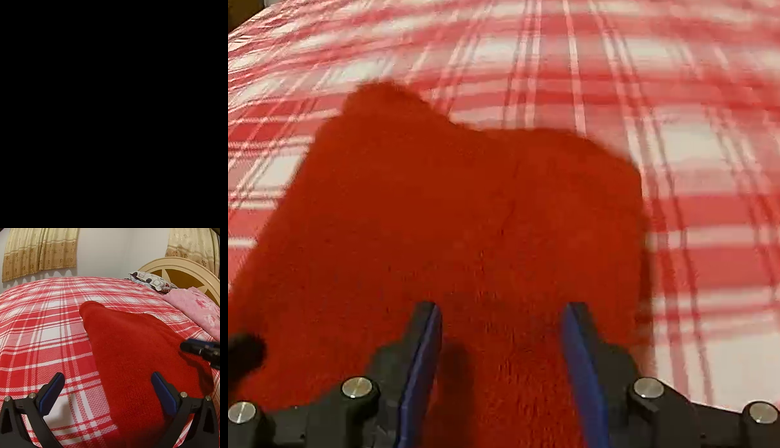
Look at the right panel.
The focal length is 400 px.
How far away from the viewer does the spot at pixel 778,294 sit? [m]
I'd say 0.172 m.
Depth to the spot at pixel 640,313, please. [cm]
18.1 cm.
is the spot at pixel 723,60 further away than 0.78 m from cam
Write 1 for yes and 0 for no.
0
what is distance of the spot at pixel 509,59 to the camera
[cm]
Estimated at 37.8 cm.
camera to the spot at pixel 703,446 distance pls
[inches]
Estimated at 2.5 in.
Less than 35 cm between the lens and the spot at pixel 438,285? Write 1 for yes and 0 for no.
1
